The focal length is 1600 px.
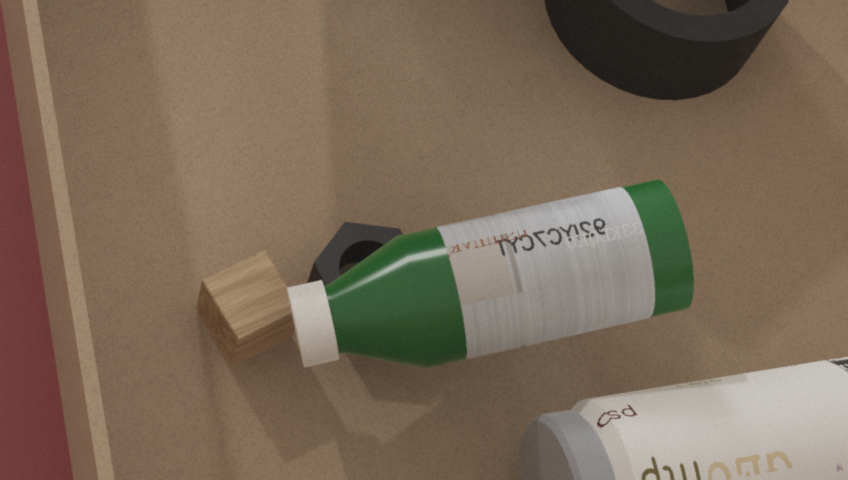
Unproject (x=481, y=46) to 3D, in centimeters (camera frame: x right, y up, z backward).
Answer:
(2.5, 8.6, -70.9)

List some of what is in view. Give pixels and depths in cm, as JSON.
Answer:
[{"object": "cube", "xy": [246, 308], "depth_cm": 60.0}]

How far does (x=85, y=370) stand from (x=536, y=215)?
18.4 centimetres

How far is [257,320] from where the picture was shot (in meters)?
0.599

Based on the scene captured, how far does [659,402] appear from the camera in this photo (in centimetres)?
57.9

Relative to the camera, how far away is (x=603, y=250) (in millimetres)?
578

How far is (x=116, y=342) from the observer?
61.3 centimetres

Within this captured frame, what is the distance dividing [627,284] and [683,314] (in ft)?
0.318

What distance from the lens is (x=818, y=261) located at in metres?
0.696

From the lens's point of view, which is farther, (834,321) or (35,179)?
(834,321)

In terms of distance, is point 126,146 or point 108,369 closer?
point 108,369

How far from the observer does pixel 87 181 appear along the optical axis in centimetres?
64.0

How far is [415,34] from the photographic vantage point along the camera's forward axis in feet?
2.312

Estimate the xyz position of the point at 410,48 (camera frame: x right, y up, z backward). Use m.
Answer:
(-0.006, 0.084, -0.701)

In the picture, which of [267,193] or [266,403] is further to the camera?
[267,193]

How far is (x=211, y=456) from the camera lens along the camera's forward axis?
0.601m

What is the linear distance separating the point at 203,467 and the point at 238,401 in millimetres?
30

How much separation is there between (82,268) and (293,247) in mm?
84
